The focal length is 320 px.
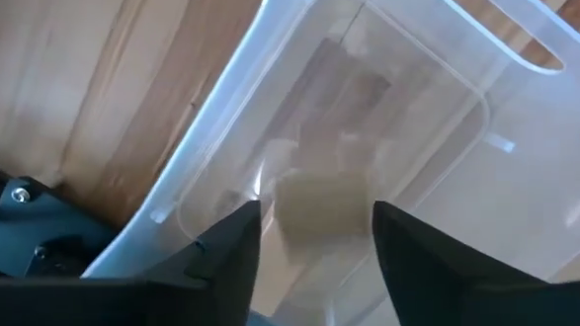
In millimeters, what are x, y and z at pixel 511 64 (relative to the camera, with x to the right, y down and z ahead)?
(116, -51, 165)

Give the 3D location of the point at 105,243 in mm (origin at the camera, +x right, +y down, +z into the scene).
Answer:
(-113, 49, 196)

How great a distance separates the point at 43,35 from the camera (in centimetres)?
17.7

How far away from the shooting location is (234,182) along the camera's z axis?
0.20m

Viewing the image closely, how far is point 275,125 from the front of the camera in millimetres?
184

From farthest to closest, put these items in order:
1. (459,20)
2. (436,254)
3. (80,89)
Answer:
(80,89) → (459,20) → (436,254)

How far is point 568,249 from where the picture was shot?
0.20m

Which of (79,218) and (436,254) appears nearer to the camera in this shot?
(436,254)

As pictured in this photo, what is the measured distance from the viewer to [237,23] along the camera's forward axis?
0.17 metres

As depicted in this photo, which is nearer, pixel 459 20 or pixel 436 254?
pixel 436 254

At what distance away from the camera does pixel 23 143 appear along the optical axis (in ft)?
0.66

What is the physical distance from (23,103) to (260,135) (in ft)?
0.47

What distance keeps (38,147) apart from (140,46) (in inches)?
3.80

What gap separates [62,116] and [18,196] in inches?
2.02

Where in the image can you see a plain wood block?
(319, 207)

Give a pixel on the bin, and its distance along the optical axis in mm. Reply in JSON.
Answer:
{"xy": [221, 150], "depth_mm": 191}

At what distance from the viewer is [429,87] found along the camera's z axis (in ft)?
0.56

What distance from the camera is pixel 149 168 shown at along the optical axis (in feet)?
0.65

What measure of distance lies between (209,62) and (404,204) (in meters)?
0.14
